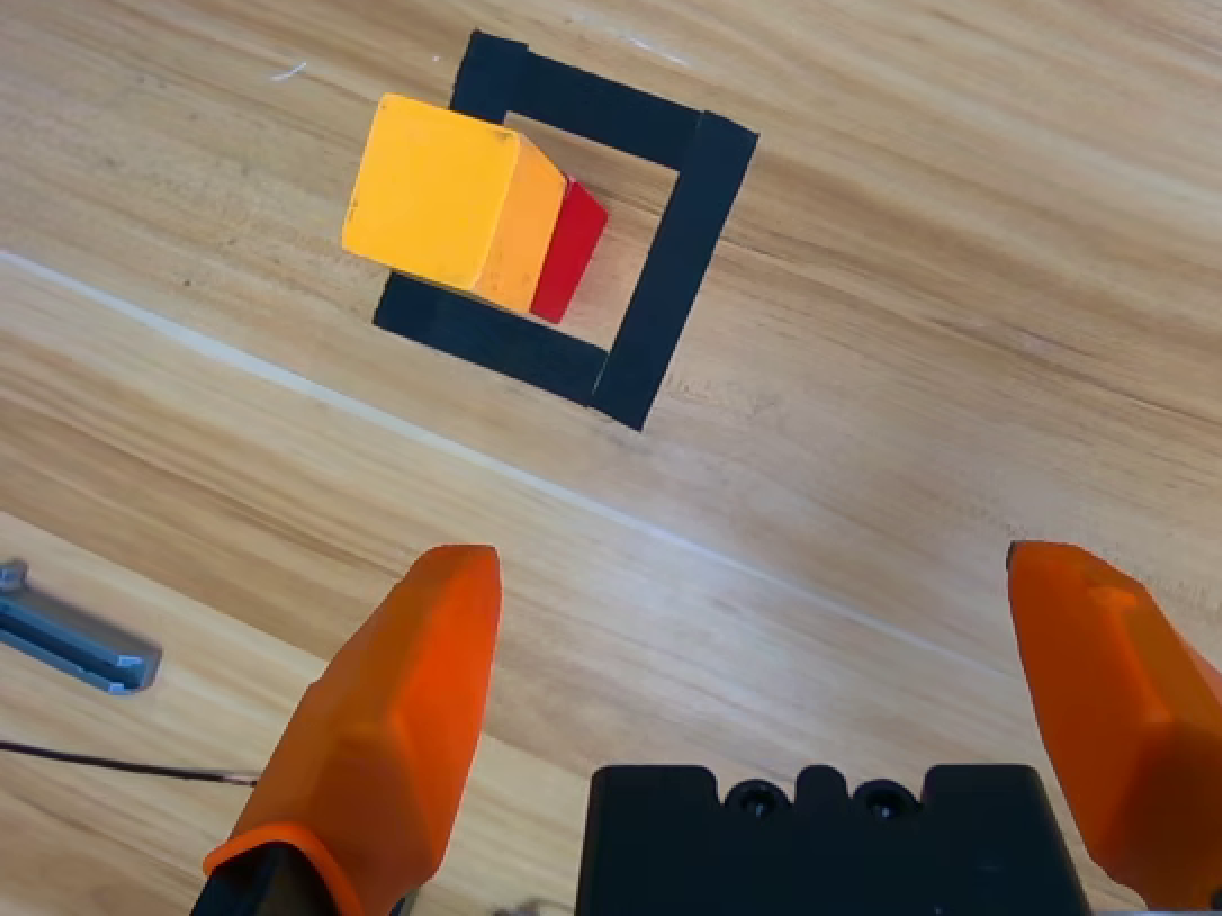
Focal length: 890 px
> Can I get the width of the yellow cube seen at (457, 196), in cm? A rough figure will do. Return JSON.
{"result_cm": 5}
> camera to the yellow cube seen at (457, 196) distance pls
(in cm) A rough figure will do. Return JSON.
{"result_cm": 21}
